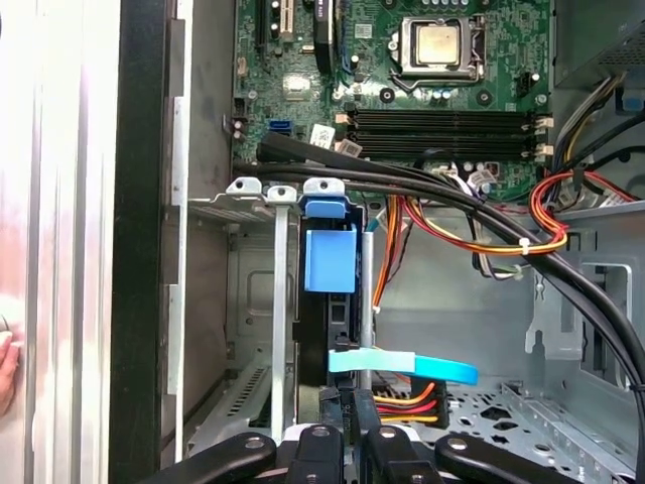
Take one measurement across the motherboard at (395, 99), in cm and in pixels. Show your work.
True size ≈ 24.2 cm
Edge pixels: (235, 97), (549, 101)
Apparent size = √((549 - 235)² + (101 - 97)²) = 314 px
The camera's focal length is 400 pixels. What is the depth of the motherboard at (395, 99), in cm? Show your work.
Depth = focal length · true size / apparent size = 400 · 24.2 / 314 = 30.8 cm
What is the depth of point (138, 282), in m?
0.153
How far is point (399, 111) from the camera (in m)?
0.302
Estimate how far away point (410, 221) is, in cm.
32.1
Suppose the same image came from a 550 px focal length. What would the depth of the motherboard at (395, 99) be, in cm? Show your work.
Depth = focal length · true size / apparent size = 550 · 24.2 / 314 = 42.4 cm
